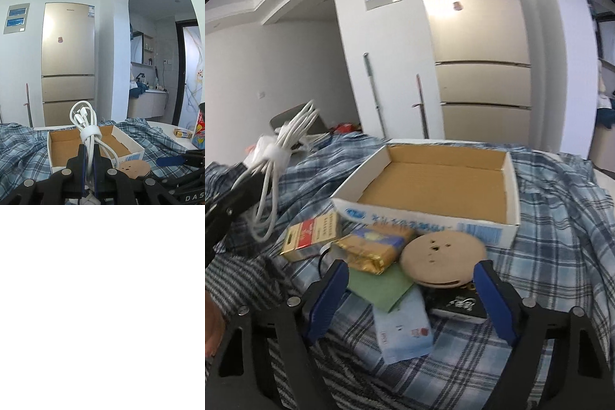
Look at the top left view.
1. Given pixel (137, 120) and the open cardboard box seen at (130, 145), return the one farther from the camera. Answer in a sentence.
Between pixel (137, 120) and the open cardboard box seen at (130, 145), the greater distance from the camera belongs to pixel (137, 120).
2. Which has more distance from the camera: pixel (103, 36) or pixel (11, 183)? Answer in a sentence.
Of pixel (11, 183) and pixel (103, 36), the more distant from the viewpoint is pixel (103, 36).
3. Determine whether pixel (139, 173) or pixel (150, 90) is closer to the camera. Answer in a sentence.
Comparing pixel (139, 173) and pixel (150, 90), the smaller distance from the camera belongs to pixel (139, 173).
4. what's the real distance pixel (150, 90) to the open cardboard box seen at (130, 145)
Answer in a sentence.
Taking depth into account, pixel (150, 90) and the open cardboard box seen at (130, 145) are 143.4 cm apart.
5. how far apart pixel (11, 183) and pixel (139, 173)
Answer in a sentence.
The segment joining pixel (11, 183) and pixel (139, 173) has a length of 27.2 cm.
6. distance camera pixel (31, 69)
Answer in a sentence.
Pixel (31, 69) sits 137.0 cm from the camera.
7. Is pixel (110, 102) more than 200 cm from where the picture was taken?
nope
